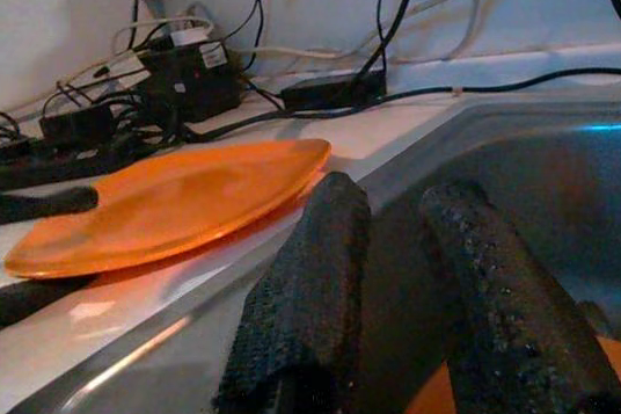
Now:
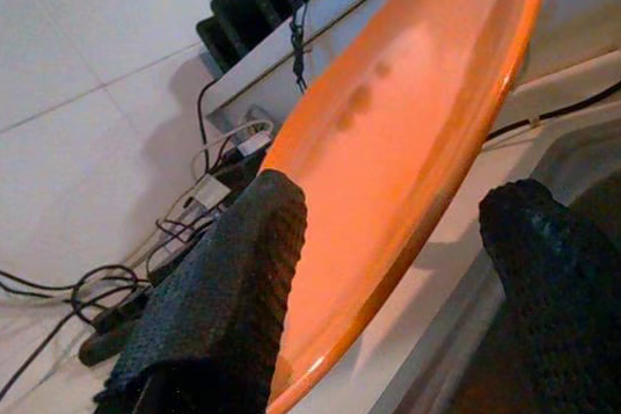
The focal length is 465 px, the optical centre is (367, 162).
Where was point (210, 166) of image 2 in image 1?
[134, 45]
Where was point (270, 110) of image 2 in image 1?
[213, 13]
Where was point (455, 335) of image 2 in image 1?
hidden
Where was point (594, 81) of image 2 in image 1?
[515, 72]
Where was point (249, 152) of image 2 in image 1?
[181, 43]
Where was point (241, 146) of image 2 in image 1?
[174, 34]
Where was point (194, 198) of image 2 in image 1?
[107, 71]
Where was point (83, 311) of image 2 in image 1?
out of view
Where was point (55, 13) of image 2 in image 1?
out of view
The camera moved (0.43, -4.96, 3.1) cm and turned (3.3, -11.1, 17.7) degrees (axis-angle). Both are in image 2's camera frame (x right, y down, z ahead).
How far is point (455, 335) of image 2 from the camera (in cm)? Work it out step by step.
Same point in image 1: hidden, so can't triangulate
Estimated depth: about 26.2 cm
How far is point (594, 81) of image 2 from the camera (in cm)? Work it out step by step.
Same point in image 1: (515, 72)
Lens distortion: small
Without the rotation = (515, 72) rotated by (-3.3, 11.1, -17.7) degrees = (584, 36)
Parallax in y = 36 - 81 = -45 px
Pixels from centre = 36 - 162 = -126 px
Depth = (focal length * move down - pixels from centre * move ahead) / parallax = (465 * (-4.96) - (-126) * 3.1) / (-45) = (-2306.4 - (-390.6)) / (-45) = -1915.8 / (-45) = 42.6 cm
